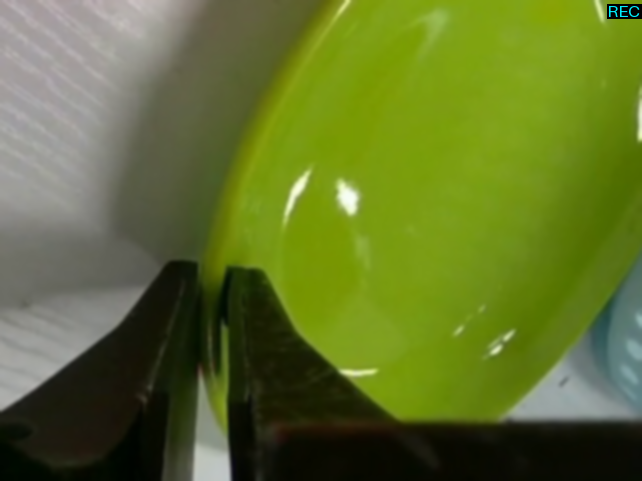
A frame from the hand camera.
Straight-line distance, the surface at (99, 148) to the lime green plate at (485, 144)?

About 8.8 centimetres.

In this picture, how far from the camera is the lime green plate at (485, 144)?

About 17.8 centimetres.

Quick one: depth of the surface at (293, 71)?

About 13.4 centimetres.

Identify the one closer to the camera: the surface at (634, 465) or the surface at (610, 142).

The surface at (634, 465).

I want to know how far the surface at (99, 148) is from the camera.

About 12.8 centimetres.

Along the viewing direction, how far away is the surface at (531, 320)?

About 22.2 centimetres.

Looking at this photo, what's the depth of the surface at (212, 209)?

About 14.9 centimetres.

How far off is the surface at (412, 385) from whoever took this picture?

About 20.5 centimetres.

